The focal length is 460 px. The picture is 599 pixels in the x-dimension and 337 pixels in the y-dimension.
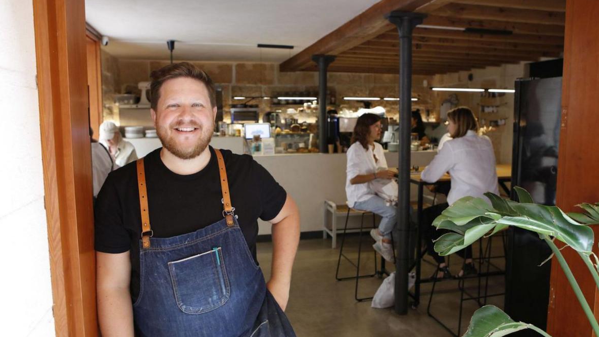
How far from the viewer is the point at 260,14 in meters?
4.61

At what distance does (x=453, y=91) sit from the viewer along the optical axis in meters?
10.2

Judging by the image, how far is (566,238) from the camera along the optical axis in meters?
1.03

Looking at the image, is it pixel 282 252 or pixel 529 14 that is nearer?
pixel 282 252

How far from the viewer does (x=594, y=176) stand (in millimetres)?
1590

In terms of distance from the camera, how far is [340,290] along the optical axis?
158 inches

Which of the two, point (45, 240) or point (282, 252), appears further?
point (282, 252)

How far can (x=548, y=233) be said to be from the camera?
1.01m

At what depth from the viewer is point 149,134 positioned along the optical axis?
5.82m

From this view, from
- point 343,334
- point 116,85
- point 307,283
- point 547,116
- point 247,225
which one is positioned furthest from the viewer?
point 116,85

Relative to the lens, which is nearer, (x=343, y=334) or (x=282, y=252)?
(x=282, y=252)

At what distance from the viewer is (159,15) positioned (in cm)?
467

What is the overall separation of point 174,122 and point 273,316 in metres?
0.70

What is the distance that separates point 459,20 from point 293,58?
11.5 ft

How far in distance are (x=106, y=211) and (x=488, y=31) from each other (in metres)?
5.03

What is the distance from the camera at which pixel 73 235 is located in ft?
3.88

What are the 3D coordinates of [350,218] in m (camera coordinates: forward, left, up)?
(5.87, -0.65, -0.65)

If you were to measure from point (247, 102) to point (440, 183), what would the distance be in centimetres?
638

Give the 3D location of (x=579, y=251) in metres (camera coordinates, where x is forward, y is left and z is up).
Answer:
(1.03, -0.63, -0.19)

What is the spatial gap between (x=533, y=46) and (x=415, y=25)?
3.76 m

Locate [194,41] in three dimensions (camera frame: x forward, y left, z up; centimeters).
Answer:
(636, 147, 178)

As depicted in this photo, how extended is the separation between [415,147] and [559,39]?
8.88 feet

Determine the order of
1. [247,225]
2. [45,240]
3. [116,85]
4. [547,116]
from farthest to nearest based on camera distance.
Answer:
1. [116,85]
2. [547,116]
3. [247,225]
4. [45,240]
